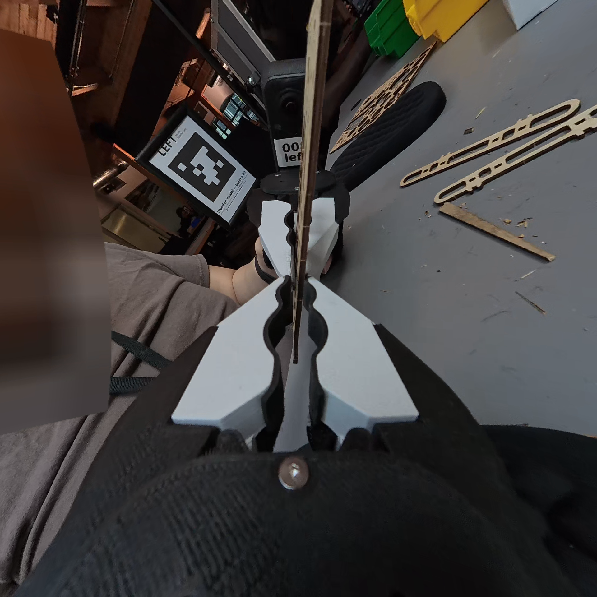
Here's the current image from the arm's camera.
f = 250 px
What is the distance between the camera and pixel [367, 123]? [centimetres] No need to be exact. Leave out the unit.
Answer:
47
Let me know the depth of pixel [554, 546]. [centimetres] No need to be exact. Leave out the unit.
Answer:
7
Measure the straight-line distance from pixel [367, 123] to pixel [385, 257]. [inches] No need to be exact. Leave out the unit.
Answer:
15
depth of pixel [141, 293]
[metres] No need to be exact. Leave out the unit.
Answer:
0.33
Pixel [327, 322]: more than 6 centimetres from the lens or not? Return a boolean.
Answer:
True
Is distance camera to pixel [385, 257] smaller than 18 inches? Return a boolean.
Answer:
True
